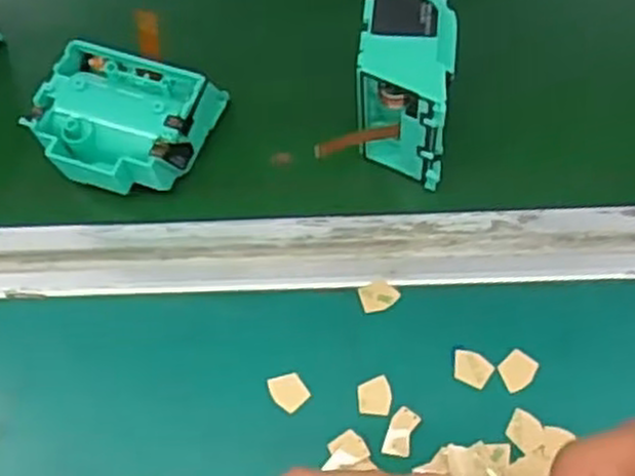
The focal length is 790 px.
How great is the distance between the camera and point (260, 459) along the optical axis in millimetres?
340

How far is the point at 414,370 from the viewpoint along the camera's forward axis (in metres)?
0.350

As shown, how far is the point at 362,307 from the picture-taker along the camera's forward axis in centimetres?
36.4

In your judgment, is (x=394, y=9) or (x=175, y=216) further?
(x=175, y=216)

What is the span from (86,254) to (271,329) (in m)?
0.101

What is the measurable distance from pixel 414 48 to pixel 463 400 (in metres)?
0.155

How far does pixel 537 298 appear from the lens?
36.2 centimetres

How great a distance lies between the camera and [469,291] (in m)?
0.363

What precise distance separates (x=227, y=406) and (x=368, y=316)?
7.5 centimetres

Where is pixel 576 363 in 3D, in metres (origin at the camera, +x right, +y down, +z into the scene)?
(0.116, 0.056, 0.349)

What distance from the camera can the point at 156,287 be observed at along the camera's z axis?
0.374m

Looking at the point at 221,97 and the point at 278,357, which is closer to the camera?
the point at 278,357

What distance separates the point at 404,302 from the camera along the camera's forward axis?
36.4cm

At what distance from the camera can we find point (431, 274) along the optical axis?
36.9cm

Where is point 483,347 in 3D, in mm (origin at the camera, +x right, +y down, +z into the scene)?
(75, 49, 353)

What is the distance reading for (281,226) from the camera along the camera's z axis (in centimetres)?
39.1

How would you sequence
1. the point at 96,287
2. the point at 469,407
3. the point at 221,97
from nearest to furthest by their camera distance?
1. the point at 469,407
2. the point at 96,287
3. the point at 221,97

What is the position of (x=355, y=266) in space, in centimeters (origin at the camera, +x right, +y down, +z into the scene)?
(1.8, 1.3, 37.3)

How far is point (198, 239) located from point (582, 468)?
224mm

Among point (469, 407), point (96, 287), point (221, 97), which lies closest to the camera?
point (469, 407)

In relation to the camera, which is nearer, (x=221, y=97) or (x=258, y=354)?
(x=258, y=354)

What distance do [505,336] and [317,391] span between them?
3.47 inches
